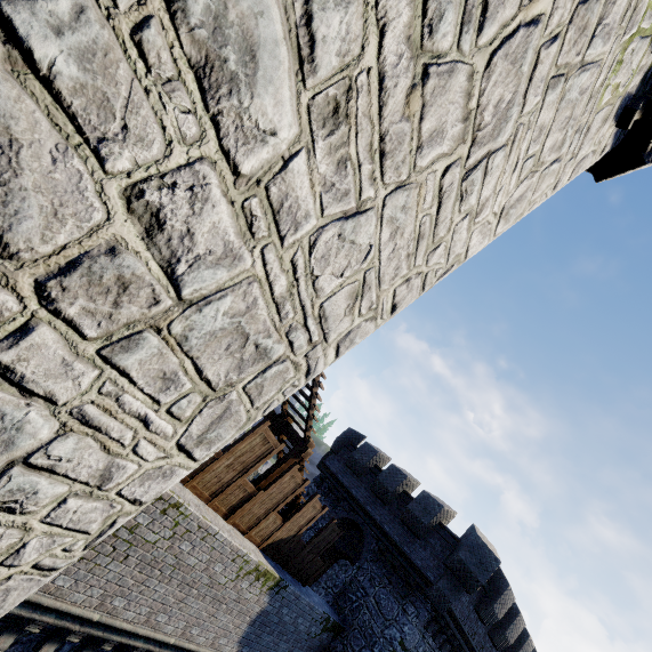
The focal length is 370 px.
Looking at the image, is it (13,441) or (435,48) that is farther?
(435,48)

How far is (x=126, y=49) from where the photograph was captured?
1.59 metres

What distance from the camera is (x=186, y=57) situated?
5.72 ft

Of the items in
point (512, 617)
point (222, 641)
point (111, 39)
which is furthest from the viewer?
point (512, 617)

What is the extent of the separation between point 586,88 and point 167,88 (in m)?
5.11

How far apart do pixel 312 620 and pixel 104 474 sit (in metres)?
13.8

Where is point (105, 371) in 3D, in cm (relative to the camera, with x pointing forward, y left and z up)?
(251, 149, -31)

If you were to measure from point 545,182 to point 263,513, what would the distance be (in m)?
9.87

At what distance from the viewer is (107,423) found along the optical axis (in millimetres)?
2791

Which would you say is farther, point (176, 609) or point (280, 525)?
point (280, 525)

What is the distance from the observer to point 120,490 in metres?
3.37

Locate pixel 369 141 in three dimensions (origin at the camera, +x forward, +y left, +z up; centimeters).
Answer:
(276, -33, 140)

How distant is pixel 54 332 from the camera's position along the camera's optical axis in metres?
2.13

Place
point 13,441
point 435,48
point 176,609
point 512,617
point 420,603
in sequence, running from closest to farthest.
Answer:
point 13,441 < point 435,48 < point 176,609 < point 420,603 < point 512,617

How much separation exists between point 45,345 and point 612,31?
20.4 ft

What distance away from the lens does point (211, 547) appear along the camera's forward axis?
8.31 metres

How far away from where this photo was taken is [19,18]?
1.36 metres

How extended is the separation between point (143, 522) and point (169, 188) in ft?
23.1

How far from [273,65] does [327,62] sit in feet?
1.23

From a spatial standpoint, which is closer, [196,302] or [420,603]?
[196,302]

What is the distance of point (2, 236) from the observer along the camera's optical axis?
5.62ft

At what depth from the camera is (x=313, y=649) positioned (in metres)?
14.3

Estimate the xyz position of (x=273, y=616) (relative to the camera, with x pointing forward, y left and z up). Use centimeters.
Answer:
(1132, 162, -897)
